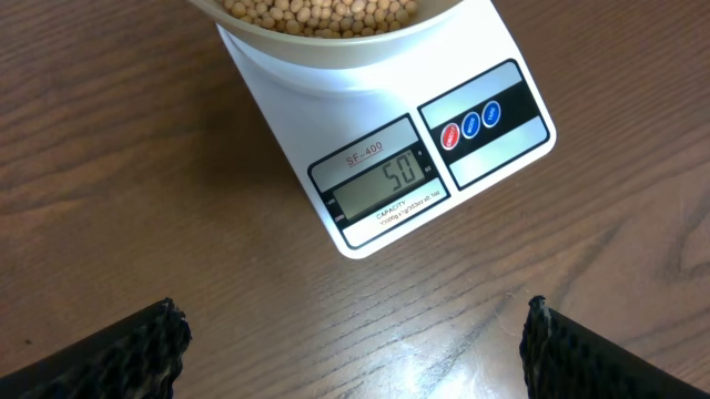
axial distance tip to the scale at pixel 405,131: 5 in
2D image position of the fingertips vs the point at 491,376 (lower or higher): higher
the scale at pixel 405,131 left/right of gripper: right
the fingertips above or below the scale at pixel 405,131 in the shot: below
